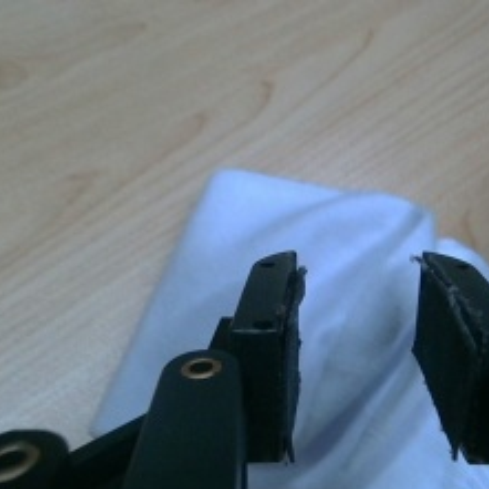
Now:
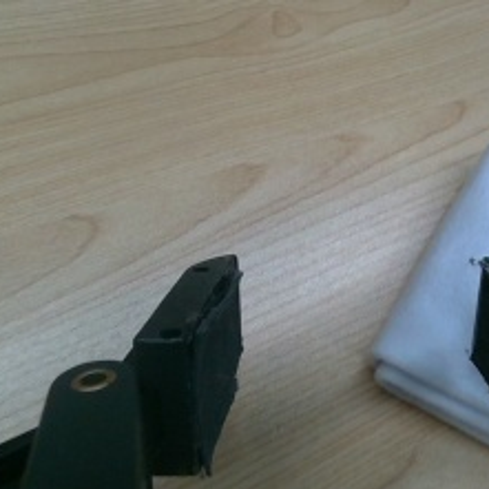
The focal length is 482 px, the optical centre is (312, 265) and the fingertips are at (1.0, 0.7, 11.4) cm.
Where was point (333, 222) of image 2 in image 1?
[66, 263]
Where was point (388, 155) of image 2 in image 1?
[124, 183]
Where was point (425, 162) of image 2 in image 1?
[164, 180]
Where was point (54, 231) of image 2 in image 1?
out of view
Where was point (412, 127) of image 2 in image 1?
[149, 149]
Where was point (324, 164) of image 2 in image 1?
[55, 208]
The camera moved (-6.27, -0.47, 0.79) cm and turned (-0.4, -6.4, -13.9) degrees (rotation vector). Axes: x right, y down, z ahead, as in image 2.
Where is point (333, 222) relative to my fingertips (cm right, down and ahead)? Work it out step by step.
Match in image 1: (66, 263)
Lens distortion: small
With the camera's turn undone = (66, 263) rotated by (0.4, 6.4, 13.9) degrees = (137, 210)
Shift in x = 137 - 333 = -196 px
Pixels from centre = 137 - 312 = -175 px
Depth = (focal length * move right - pixels from centre * move ahead) / shift = (482 * (-6.27) - (-175) * 0.79) / (-196) = (-3022.14 - (-138.25)) / (-196) = -2883.89 / (-196) = 14.7 cm
Right of the camera = (x - centre x) * depth / focal length = (333 - 312) * 14.7 / 482 = 0.6 cm
Down from the camera = (y - centre y) * depth / focal length = (222 - 265) * 14.7 / 482 = -1.3 cm
Offset = (right, down, depth) - fingertips = (0.6, -1.3, 14.7) - (1.0, 0.7, 11.4) = (-0.4, -2.0, 3.3) cm
Between the fingers? no
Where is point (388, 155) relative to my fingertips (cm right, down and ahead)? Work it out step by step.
Match in image 1: (124, 183)
Lens distortion: small
With the camera's turn undone = (124, 183) rotated by (0.4, 6.4, 13.9) degrees = (207, 147)
Shift in x = 207 - 388 = -181 px
Pixels from centre = 207 - 312 = -105 px
Depth = (focal length * move right - pixels from centre * move ahead) / shift = (482 * (-6.27) - (-105) * 0.79) / (-181) = (-3022.14 - (-82.95)) / (-181) = -2939.19 / (-181) = 16.2 cm
Right of the camera = (x - centre x) * depth / focal length = (388 - 312) * 16.2 / 482 = 2.6 cm
Down from the camera = (y - centre y) * depth / focal length = (155 - 265) * 16.2 / 482 = -3.7 cm
Offset = (right, down, depth) - fingertips = (2.6, -3.7, 16.2) - (1.0, 0.7, 11.4) = (1.6, -4.4, 4.8) cm
Between the fingers? no
